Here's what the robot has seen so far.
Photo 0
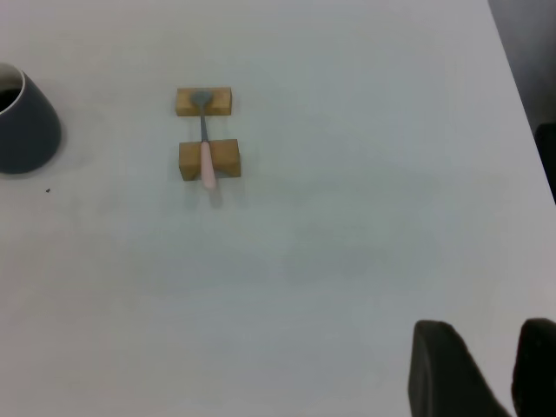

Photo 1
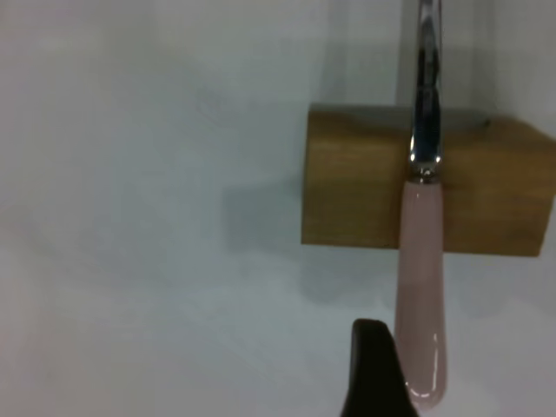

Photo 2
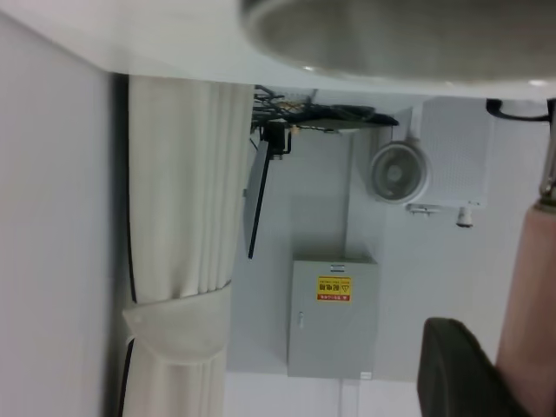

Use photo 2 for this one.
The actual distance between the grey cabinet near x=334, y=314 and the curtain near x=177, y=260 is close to 2.857 meters.
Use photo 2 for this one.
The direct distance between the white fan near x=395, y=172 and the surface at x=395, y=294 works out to 1.025 meters.
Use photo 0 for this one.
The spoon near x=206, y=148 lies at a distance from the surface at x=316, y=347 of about 0.227 meters.
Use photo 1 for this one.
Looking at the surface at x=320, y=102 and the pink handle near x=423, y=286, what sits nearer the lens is the pink handle near x=423, y=286.
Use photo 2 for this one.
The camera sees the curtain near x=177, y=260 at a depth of 0.823 meters.
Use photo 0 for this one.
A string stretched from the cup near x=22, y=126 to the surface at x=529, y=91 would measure 1.026 meters.
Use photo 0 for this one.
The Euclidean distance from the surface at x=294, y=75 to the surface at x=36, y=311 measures 0.386 meters.
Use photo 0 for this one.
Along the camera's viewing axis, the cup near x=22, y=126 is 0.527 meters out.
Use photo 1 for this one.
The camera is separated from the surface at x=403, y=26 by 0.160 meters.
